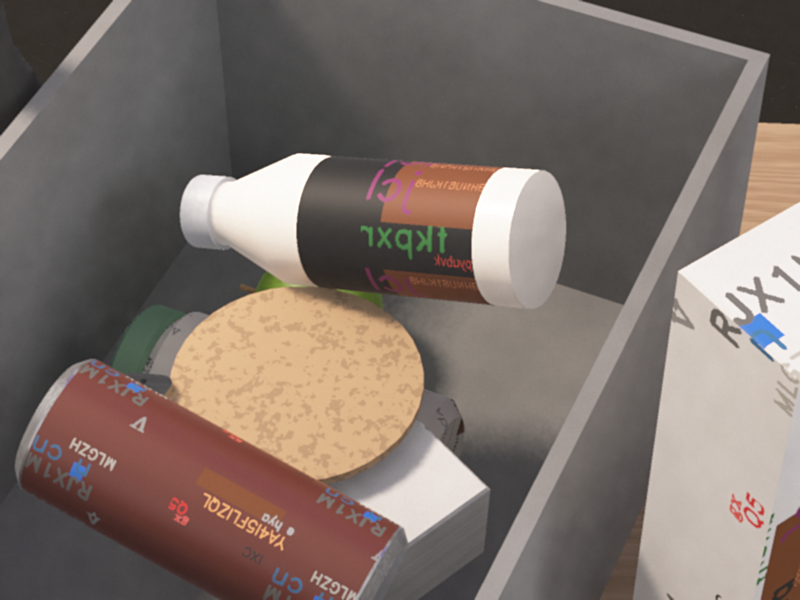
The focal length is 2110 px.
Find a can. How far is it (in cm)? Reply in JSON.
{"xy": [199, 496], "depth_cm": 72.1}
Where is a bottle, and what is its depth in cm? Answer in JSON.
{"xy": [389, 227], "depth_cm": 80.3}
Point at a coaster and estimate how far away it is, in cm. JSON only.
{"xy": [304, 378], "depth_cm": 81.2}
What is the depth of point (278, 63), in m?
0.973
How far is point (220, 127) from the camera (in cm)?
101.2
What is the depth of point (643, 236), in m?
0.951
